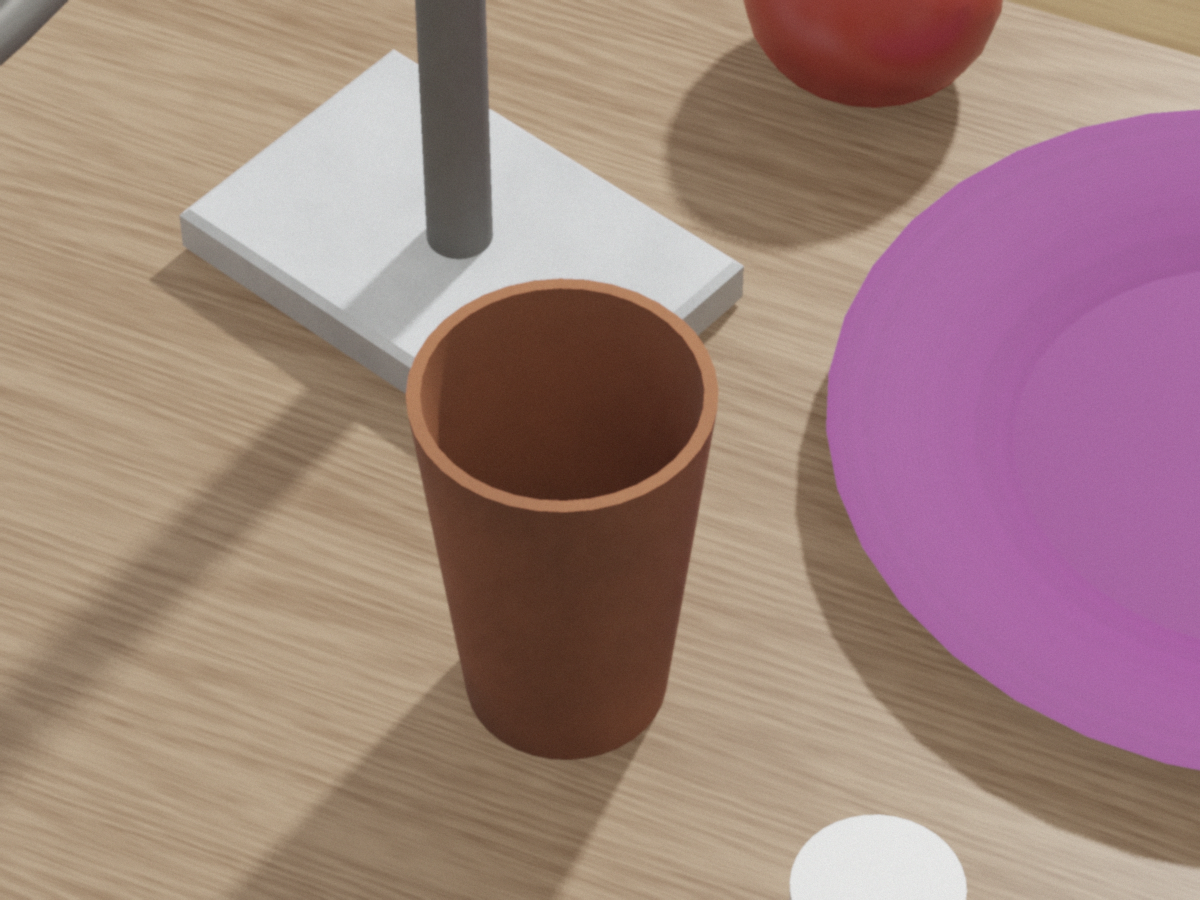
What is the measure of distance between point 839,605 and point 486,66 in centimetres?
15.2

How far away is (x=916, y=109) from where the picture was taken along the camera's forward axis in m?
1.096

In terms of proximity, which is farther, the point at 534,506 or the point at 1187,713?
the point at 1187,713

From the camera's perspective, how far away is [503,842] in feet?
3.096

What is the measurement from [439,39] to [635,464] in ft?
0.378

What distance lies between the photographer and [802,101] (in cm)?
109.8

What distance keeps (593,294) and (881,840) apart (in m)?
0.134

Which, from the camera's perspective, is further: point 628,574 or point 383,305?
point 383,305

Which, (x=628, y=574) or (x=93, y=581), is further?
(x=93, y=581)

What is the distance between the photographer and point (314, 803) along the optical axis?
0.951 m

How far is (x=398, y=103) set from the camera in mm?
1076

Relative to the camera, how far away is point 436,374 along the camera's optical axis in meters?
0.911

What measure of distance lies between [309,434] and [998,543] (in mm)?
169

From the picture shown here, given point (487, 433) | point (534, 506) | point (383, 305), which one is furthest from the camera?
point (383, 305)

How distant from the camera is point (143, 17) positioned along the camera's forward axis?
1119mm

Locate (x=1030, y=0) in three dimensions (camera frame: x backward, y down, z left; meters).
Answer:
(-2.351, -0.250, -0.240)

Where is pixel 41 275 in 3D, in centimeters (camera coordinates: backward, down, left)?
(-105.8, -4.4, 14.0)

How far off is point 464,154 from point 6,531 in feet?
0.465

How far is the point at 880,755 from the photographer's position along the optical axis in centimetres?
95.9

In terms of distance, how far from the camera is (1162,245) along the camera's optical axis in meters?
1.054

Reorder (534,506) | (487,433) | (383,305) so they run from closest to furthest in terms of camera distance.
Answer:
1. (534,506)
2. (487,433)
3. (383,305)

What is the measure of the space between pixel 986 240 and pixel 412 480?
15.7cm

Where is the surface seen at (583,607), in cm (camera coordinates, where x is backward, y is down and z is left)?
(-90.7, 3.4, 0.4)
